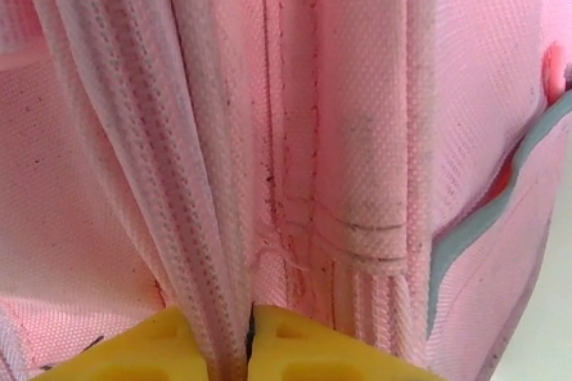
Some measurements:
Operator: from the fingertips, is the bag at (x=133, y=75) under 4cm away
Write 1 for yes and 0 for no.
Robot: 0
